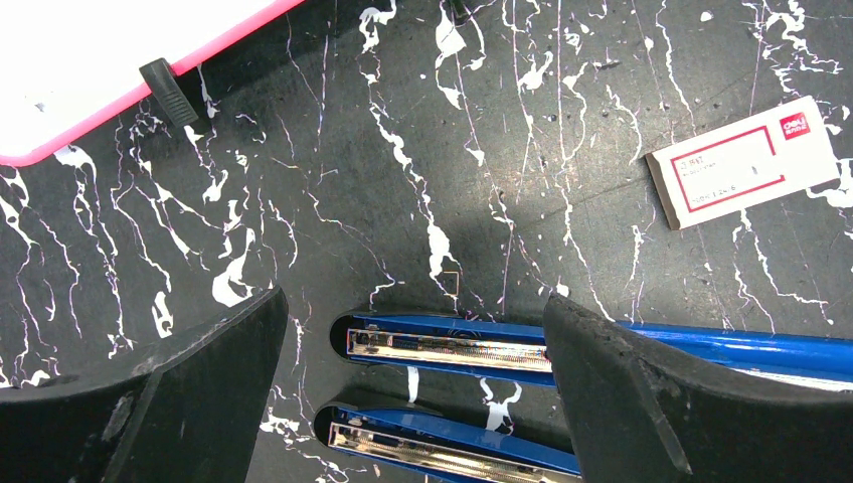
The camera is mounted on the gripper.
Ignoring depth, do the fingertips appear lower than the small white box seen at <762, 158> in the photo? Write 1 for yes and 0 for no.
1
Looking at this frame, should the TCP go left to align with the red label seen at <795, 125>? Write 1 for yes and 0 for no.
0
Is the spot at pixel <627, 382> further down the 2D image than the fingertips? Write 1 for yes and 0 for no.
1
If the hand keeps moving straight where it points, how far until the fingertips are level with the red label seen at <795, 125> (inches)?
3.2 inches
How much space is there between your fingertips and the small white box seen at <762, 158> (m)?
0.173 metres
